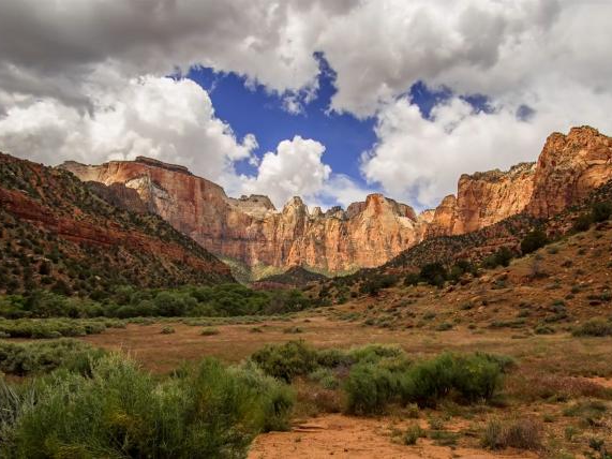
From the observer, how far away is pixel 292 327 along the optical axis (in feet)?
113

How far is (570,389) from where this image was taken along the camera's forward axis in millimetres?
10365

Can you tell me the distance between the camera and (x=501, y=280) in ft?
117

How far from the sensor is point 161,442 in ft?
13.2

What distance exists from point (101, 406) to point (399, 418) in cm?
718

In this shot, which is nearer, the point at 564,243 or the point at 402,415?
the point at 402,415

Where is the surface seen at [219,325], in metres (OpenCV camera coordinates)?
(-7.49, 8.41, 40.08)

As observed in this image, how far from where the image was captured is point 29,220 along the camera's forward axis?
220 ft

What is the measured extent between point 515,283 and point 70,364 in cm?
3240

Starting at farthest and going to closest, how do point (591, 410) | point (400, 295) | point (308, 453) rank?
point (400, 295) → point (591, 410) → point (308, 453)

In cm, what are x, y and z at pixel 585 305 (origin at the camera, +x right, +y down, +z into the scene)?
(1683, 455, 2557)

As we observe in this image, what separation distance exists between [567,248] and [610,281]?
1012 cm

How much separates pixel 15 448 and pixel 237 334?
91.7ft

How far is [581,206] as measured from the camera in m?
60.9

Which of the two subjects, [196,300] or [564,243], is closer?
[564,243]

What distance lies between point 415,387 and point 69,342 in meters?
15.3

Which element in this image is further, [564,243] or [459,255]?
[459,255]

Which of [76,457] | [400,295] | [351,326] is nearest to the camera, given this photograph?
[76,457]

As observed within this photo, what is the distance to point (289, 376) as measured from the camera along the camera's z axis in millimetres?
14562

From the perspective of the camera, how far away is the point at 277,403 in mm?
9669

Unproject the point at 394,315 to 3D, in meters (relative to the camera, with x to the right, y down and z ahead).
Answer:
(7.65, 7.37, 37.72)

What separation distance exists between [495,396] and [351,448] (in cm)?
517

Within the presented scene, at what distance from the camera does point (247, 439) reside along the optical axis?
447 centimetres
